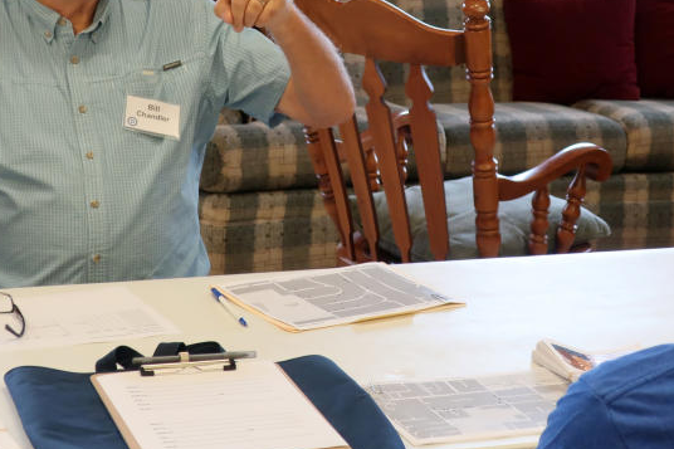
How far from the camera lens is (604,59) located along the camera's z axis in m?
4.74

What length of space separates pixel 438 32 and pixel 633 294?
2.96ft

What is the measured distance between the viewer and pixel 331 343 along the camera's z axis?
5.06ft

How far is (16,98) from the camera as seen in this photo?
2.08 meters

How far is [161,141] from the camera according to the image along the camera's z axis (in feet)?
6.96

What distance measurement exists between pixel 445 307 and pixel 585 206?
9.01 feet

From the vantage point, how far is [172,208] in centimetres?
215

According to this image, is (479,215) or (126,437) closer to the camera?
(126,437)

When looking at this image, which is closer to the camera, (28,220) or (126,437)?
(126,437)

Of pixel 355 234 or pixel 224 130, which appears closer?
pixel 355 234

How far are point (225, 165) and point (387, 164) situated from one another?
4.31 ft

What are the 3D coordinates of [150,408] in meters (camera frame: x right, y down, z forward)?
(-0.18, 0.18, 1.29)

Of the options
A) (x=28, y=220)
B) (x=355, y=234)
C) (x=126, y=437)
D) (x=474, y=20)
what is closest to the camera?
(x=126, y=437)

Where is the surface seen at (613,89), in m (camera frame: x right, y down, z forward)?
(1.00, -0.49, 4.75)

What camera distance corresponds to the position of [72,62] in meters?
2.12

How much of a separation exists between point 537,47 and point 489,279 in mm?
3069

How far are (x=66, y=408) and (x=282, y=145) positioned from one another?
274 cm

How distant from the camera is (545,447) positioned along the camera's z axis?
0.88 m

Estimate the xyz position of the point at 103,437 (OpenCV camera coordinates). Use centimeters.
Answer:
(-21, 20, 122)

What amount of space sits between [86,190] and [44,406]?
0.85m

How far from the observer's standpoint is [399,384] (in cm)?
141

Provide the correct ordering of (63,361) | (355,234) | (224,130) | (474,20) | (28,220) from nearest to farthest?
1. (63,361)
2. (28,220)
3. (474,20)
4. (355,234)
5. (224,130)

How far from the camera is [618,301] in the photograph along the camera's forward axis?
176 centimetres
